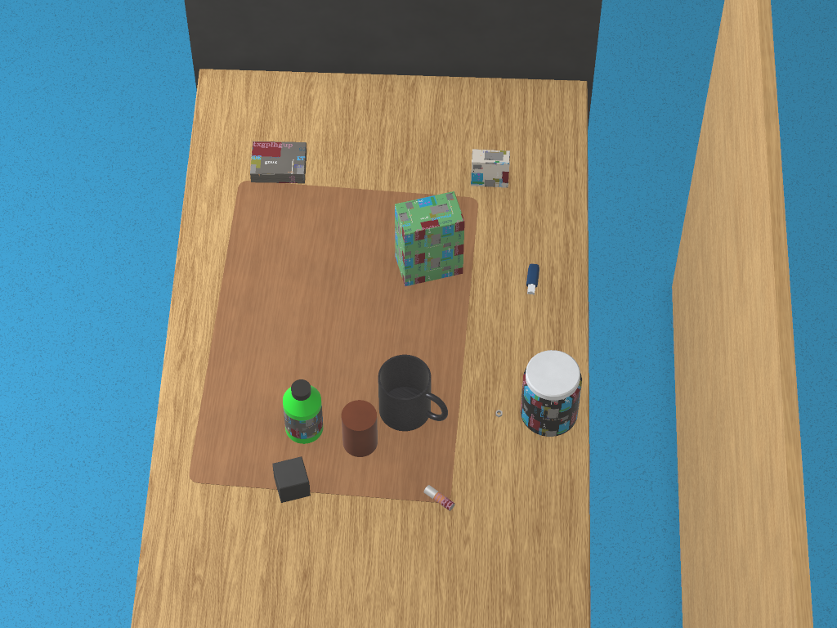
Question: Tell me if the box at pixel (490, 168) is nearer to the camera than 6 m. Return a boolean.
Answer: True

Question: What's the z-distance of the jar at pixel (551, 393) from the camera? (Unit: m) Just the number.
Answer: 3.17

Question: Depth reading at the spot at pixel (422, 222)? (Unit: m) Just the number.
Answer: 3.31

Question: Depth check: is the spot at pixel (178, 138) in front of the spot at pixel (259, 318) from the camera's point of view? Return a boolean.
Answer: False

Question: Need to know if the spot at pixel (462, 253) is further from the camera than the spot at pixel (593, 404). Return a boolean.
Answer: False

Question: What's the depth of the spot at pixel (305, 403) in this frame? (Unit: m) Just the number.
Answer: 3.19

